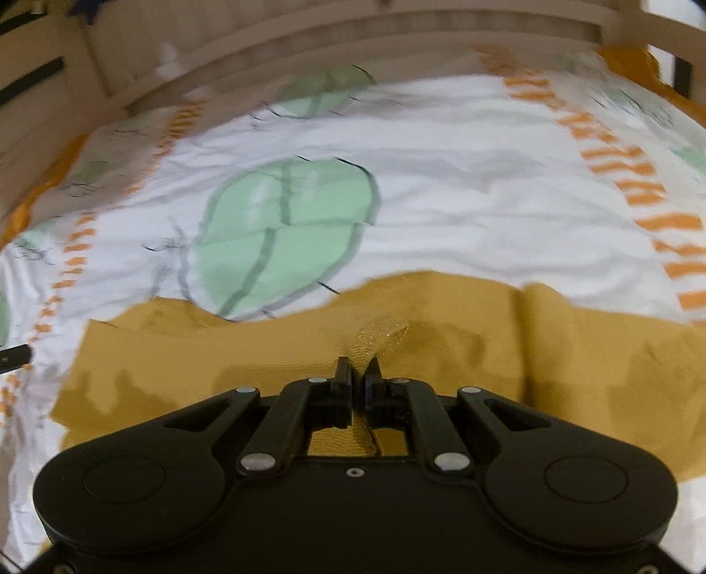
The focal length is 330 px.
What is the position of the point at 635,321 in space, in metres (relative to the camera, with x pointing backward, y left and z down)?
(-0.166, -0.192, 0.022)

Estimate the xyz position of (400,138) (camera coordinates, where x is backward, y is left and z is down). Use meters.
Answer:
(-0.395, -0.057, -0.197)

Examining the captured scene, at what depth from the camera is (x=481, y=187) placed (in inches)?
11.61

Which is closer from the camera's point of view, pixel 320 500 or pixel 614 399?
pixel 320 500

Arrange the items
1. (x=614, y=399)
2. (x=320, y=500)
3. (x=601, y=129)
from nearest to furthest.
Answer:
(x=320, y=500)
(x=614, y=399)
(x=601, y=129)

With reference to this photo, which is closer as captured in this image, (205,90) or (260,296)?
(260,296)

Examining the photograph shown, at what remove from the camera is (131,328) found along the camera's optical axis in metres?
0.288

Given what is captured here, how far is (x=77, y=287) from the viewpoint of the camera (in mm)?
381

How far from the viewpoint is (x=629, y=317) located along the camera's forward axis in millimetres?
169

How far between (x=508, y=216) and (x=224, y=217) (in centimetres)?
32.0

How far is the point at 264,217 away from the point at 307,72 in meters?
0.592

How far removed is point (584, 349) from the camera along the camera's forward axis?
0.515 feet

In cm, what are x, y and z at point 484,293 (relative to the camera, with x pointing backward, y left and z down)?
(-21.7, -8.9, 0.3)

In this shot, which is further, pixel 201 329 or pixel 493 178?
pixel 493 178

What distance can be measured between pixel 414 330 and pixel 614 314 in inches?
5.68

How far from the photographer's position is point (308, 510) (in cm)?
4.5

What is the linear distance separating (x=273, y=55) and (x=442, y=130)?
768 millimetres

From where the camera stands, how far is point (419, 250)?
267 mm

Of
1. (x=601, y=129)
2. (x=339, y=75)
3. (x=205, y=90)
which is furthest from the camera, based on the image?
(x=205, y=90)

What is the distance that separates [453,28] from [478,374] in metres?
0.988

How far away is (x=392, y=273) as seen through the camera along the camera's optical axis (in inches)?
9.81

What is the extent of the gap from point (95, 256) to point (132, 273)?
0.144m

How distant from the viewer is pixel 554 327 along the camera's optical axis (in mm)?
170
